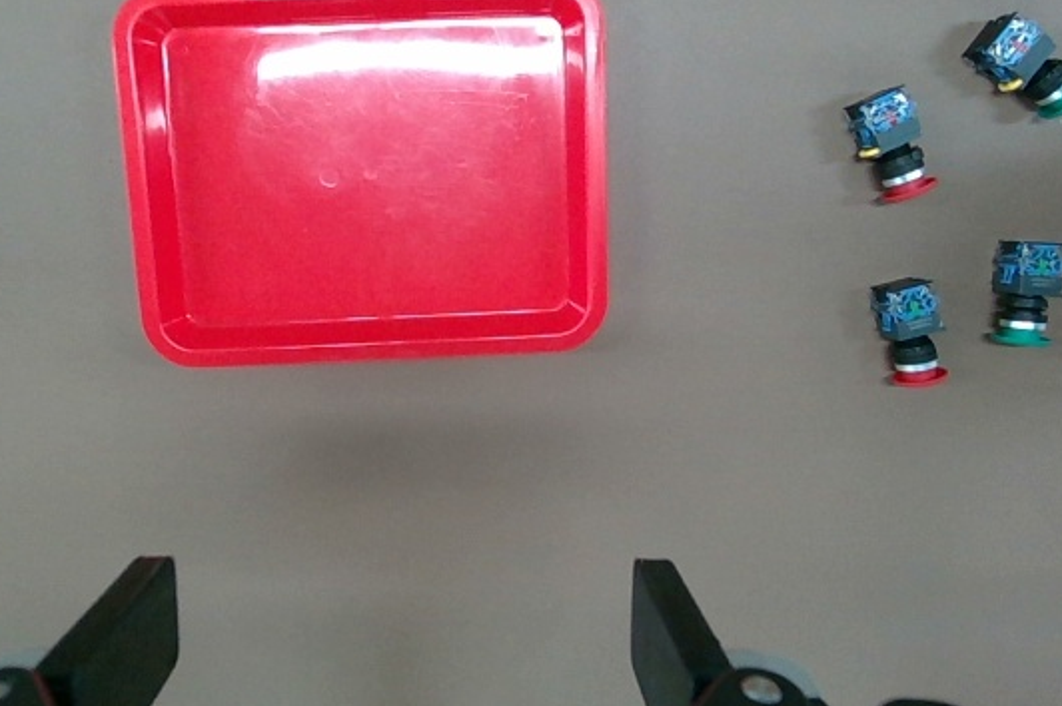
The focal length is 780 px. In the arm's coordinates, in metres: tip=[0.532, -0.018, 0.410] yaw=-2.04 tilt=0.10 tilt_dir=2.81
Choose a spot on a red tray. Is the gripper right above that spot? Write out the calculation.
Red tray: pixel (366, 154)
Going straight down, the gripper lands at: (433, 265)
Error right in the picture ≈ -0.047 m
Error up in the picture ≈ 0.082 m
Picture right, in the arm's axes = (cos(yaw), sin(yaw)) = (cos(-2.04), sin(-2.04)) = (-0.452, -0.892)
Picture up, in the arm's axes = (-sin(yaw), cos(yaw)) = (0.892, -0.452)
Move = error right × picture right + error up × picture up = -0.047 × (-0.452, -0.892) + 0.082 × (0.892, -0.452) = (0.094, 0.005) m
Goal = tip + move = (0.532, -0.018) + (0.094, 0.005) = (0.626, -0.013) m
Length of the move = √(0.094² + 0.005²) = 0.094 m
Lined up (within 0.02 m)? 0.094 ≥ 0.02, so no
